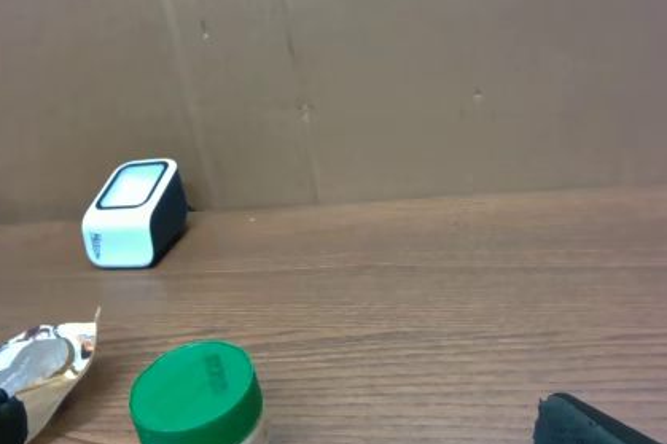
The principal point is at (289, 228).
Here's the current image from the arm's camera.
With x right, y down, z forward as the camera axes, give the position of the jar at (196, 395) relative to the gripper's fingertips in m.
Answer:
(-0.046, 0.048, 0.162)
